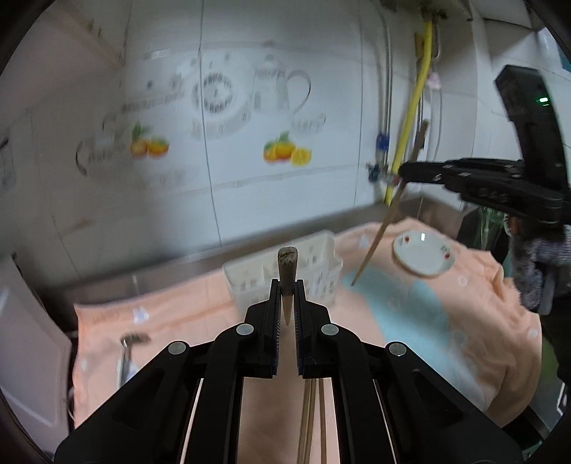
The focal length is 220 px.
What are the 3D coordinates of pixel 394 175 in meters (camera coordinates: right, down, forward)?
(0.241, -0.126, 0.447)

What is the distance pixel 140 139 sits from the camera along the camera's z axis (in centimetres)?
26.2

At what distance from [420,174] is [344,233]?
0.362 metres

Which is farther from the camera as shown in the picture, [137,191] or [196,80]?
[137,191]

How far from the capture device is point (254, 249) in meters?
0.426

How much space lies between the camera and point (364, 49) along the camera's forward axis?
33.6cm

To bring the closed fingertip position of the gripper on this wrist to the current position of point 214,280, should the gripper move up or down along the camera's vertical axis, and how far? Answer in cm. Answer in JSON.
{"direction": "down", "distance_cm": 5.8}

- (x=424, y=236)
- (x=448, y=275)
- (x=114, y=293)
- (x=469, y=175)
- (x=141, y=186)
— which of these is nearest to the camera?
(x=469, y=175)

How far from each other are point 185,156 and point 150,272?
21.7 cm

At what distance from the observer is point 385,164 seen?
1.536 ft

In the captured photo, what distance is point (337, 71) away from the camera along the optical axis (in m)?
0.344

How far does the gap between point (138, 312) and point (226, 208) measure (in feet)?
0.935

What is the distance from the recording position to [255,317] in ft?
0.294

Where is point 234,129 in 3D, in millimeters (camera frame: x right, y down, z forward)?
(-87, -166, 326)

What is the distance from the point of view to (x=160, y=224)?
34.2 cm

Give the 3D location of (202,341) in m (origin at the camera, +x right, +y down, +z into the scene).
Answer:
(-0.153, 0.199, 0.337)

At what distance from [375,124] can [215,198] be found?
1.286ft

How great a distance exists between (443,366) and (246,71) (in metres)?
0.608

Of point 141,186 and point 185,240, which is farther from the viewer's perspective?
point 185,240

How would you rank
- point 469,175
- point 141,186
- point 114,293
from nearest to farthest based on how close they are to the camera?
point 469,175 < point 141,186 < point 114,293

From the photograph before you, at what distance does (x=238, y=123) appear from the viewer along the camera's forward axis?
12.77 inches

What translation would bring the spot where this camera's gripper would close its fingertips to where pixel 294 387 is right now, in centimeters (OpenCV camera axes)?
(1.1, 20.4, 14.3)

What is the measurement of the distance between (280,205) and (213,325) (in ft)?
0.886

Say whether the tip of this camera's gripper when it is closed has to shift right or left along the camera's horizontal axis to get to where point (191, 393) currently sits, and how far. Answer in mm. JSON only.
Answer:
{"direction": "left", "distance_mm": 34}

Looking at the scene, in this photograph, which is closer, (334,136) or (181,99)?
(181,99)

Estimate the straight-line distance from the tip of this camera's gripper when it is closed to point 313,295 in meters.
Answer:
0.237

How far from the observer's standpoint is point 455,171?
0.123m
